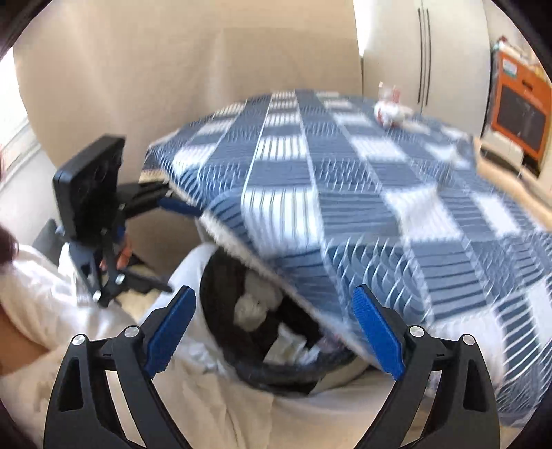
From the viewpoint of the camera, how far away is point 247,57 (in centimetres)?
48.7

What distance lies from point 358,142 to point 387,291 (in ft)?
0.814

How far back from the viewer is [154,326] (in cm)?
6.9

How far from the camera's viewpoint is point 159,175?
45.7 centimetres

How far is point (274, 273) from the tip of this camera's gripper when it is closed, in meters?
0.100

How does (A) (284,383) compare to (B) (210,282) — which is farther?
(B) (210,282)

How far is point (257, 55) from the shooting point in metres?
0.502

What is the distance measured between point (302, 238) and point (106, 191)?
20.7 cm

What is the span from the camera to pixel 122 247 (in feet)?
0.614

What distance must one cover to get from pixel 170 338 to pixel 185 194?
0.922 feet

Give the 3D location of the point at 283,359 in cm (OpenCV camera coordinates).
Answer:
(2.0, 19.4, 28.0)

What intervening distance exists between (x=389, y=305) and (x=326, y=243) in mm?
68

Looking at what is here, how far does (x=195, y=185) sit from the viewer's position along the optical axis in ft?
0.918

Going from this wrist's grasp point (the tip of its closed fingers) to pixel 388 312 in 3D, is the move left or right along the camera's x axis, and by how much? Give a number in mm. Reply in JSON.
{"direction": "right", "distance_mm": 51}

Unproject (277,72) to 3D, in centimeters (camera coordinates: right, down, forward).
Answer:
(2.5, -54.2, 58.6)

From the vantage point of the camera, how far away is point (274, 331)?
12.65 inches

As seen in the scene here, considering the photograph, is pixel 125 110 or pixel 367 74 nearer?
pixel 125 110

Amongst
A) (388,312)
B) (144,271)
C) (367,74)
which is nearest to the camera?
(388,312)

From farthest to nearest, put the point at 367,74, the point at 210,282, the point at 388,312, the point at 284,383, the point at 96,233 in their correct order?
the point at 367,74, the point at 210,282, the point at 284,383, the point at 96,233, the point at 388,312

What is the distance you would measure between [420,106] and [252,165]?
5.208 ft

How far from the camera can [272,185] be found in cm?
22.9

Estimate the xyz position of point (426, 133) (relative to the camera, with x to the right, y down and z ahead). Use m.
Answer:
(0.333, -0.207, 0.328)

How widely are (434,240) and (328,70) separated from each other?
3.081 feet

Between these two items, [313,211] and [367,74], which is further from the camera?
[367,74]

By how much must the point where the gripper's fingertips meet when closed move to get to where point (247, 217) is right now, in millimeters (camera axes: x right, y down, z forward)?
(-24, -49, 82)

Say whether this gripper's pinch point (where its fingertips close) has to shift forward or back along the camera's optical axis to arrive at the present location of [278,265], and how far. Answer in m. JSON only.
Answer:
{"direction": "forward", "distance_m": 0.078}

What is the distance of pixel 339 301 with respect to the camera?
16.2cm
